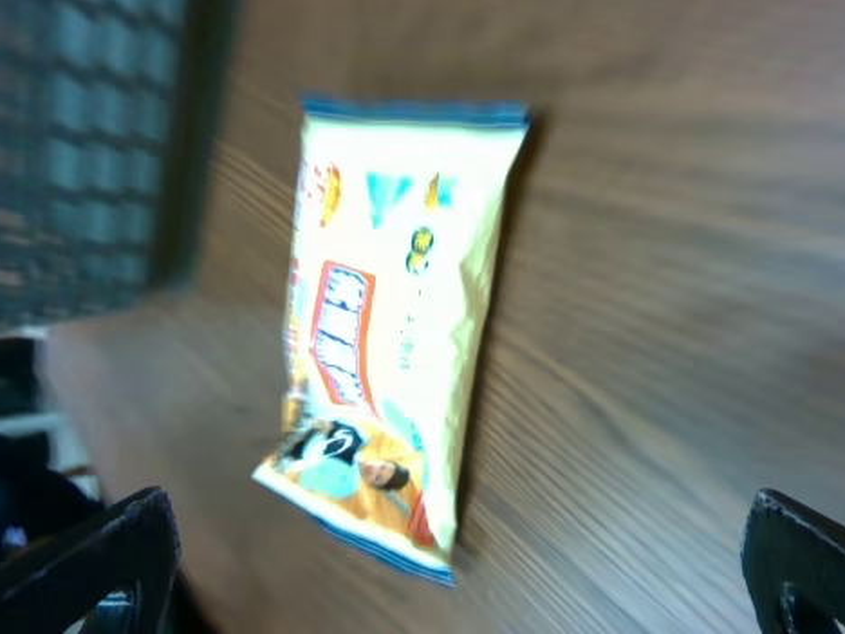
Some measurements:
1. How far are the fingers' ends from the glossy packet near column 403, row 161?
182 mm
